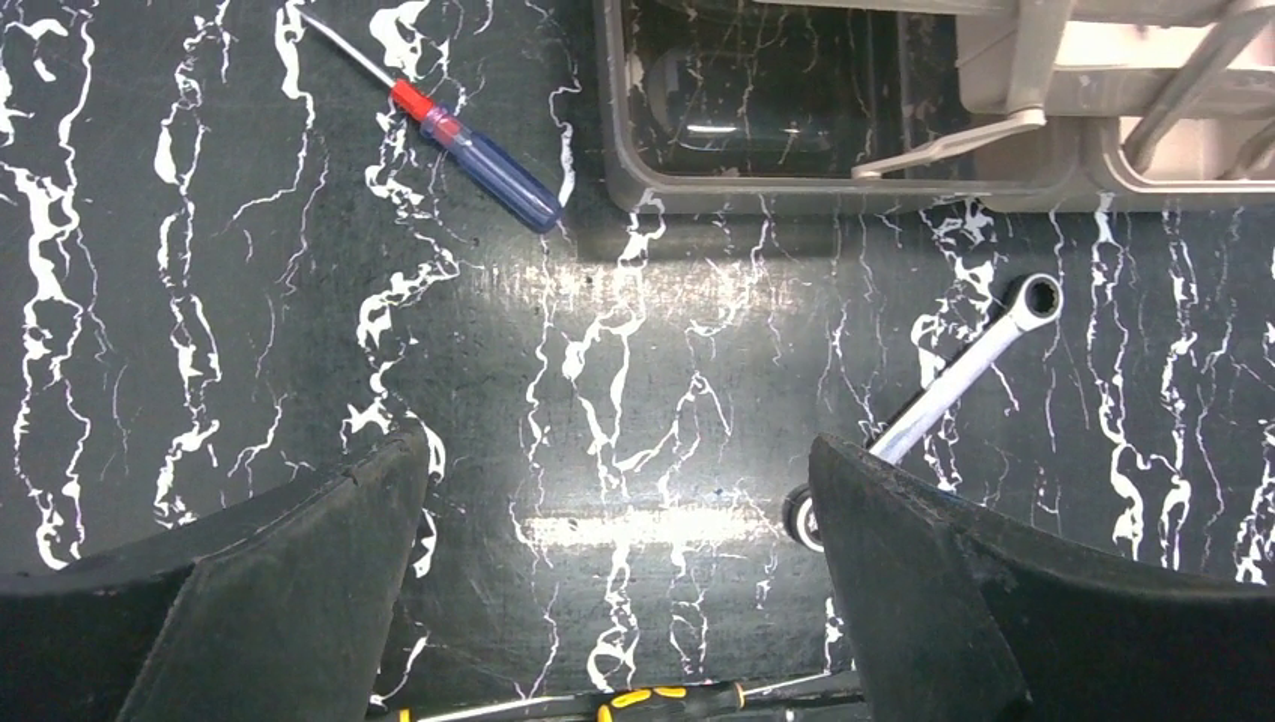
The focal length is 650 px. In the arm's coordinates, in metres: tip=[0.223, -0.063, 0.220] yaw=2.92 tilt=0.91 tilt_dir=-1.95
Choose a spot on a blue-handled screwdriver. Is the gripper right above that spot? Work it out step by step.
Blue-handled screwdriver: pixel (493, 169)
Where the gripper would land: (542, 407)
Error right in the image ≈ -0.027 m
Error up in the image ≈ 0.122 m
Image right, in the arm's axes = (cos(yaw), sin(yaw)) = (cos(2.92), sin(2.92)) = (-0.976, 0.220)
Image up, in the arm's axes = (-sin(yaw), cos(yaw)) = (-0.220, -0.976)
Move = error right * image right + error up * image up = -0.027 * (-0.976, 0.220) + 0.122 * (-0.220, -0.976) = (0.000, -0.125) m
Target = tip + move = (0.223, -0.063) + (0.000, -0.125) = (0.223, -0.188) m
Distance to move = sqrt(0.000^2 + (-0.125)^2) = 0.125 m
Lined up (within 0.02 m)? 0.125 >= 0.02, so no
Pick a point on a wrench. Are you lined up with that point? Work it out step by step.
Wrench: pixel (1033, 309)
Where the gripper would land: (542, 407)
Error right in the image ≈ 0.312 m
Error up in the image ≈ 0.061 m
Image right, in the arm's axes = (cos(yaw), sin(yaw)) = (cos(2.92), sin(2.92)) = (-0.976, 0.220)
Image up, in the arm's axes = (-sin(yaw), cos(yaw)) = (-0.220, -0.976)
Move = error right * image right + error up * image up = 0.312 * (-0.976, 0.220) + 0.061 * (-0.220, -0.976) = (-0.318, 0.009) m
Target = tip + move = (0.223, -0.063) + (-0.318, 0.009) = (-0.095, -0.054) m
Distance to move = sqrt((-0.318)^2 + 0.009^2) = 0.318 m
Lined up (within 0.02 m)? 0.318 >= 0.02, so no
